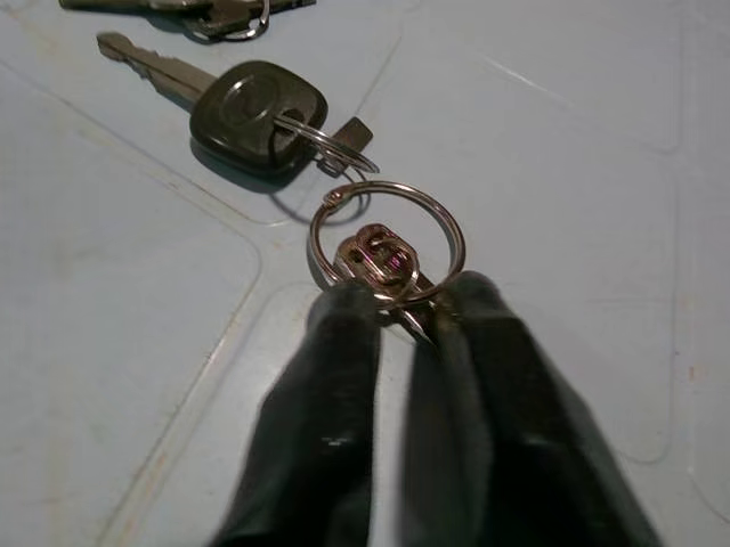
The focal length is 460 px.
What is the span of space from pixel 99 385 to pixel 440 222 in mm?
87

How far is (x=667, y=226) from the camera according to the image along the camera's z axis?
0.140 metres

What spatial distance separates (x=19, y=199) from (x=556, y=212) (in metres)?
0.138

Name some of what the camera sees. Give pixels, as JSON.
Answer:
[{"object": "large metal ring", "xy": [387, 239]}]

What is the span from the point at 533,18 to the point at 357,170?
115 mm

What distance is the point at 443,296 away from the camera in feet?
0.351

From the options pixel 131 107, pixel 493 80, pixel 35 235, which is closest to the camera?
pixel 35 235

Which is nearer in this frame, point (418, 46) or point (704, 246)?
point (704, 246)

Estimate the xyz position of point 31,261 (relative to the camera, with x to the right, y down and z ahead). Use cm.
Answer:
(-7.2, -0.2, 9.9)

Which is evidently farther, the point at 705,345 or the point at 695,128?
the point at 695,128

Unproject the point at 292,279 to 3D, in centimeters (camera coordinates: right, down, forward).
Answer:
(-1.7, 0.3, 10.8)

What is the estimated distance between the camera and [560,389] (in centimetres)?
6.7

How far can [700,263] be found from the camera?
0.135 m

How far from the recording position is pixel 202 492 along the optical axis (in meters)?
0.084

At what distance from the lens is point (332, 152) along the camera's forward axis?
12.3cm

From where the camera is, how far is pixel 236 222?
113 millimetres

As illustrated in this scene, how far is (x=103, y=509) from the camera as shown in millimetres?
80

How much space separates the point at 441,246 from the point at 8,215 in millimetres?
102
